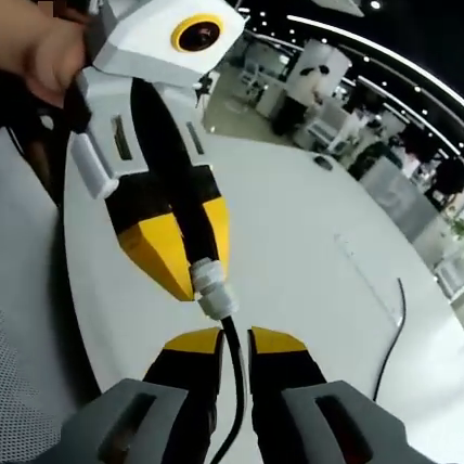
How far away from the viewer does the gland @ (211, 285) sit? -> 11.1 centimetres
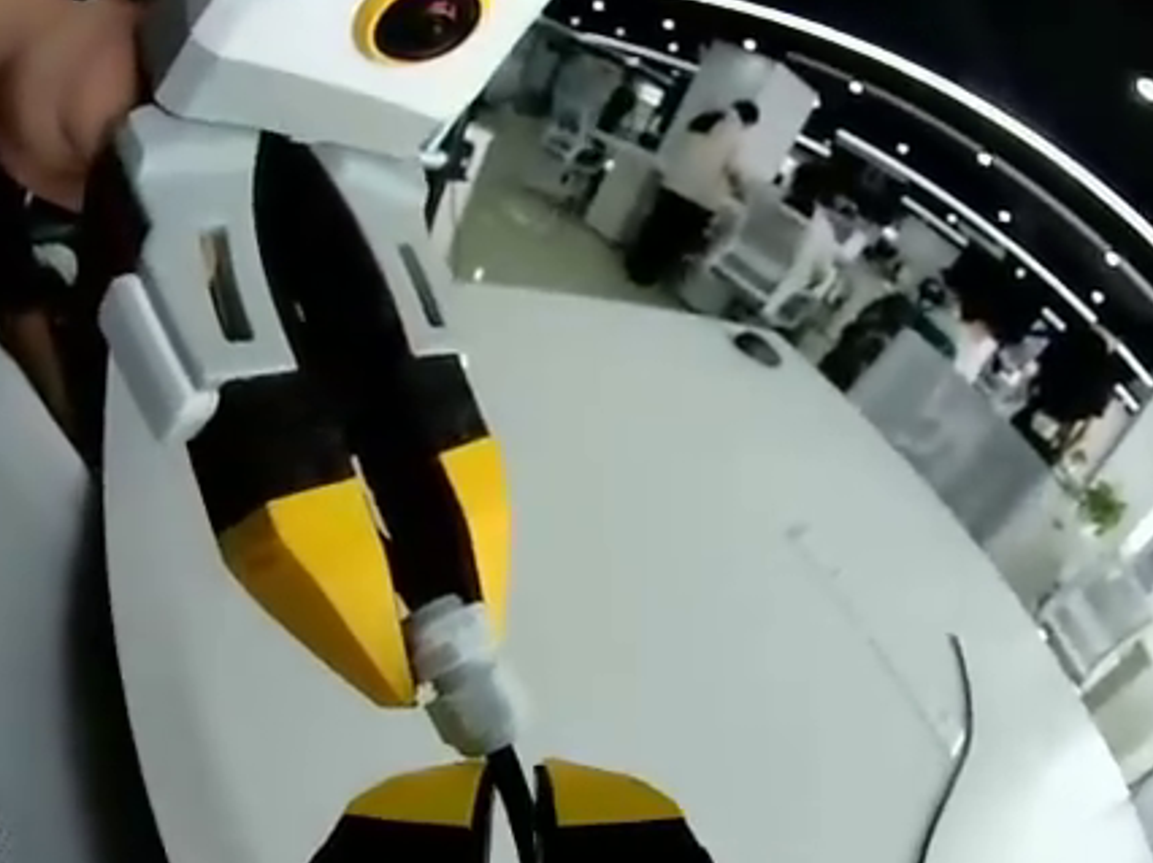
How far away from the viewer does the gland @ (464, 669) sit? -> 10.6 centimetres
